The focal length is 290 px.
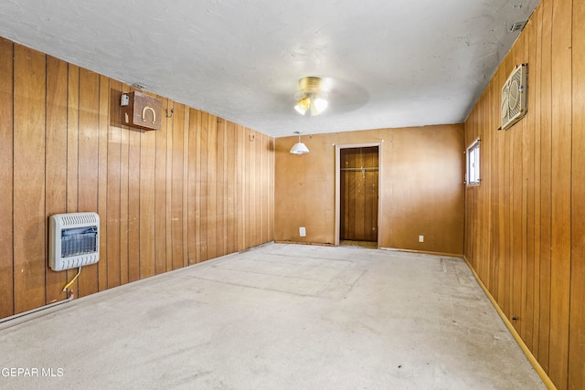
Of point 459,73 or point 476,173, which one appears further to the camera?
point 476,173

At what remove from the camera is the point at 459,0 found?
1.81m

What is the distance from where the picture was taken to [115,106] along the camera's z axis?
3137mm

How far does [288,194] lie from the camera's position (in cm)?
624

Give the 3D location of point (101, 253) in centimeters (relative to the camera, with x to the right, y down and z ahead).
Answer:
(-199, 61, 299)

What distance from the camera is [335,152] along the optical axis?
587 cm

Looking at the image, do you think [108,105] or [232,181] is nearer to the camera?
[108,105]

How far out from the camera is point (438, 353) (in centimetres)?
195

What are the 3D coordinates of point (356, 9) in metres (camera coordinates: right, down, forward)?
(0.42, -1.22, 1.90)

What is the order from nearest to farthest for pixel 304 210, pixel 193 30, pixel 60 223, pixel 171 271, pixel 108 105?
1. pixel 193 30
2. pixel 60 223
3. pixel 108 105
4. pixel 171 271
5. pixel 304 210

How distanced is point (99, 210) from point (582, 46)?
382cm

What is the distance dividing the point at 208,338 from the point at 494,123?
10.6ft

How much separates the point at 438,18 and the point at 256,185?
4238 millimetres

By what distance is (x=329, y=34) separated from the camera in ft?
7.21

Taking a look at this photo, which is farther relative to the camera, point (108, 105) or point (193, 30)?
point (108, 105)

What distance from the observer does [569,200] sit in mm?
1419

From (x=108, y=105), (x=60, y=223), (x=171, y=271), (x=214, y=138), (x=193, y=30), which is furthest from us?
(x=214, y=138)

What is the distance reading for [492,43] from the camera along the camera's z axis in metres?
2.33

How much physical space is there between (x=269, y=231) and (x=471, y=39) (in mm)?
4764

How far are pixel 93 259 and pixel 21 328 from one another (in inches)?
27.8

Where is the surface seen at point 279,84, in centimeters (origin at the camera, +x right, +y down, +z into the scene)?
(-15, -123, 321)

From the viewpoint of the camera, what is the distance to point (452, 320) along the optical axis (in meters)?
2.44

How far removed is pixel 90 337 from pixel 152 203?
1.74m
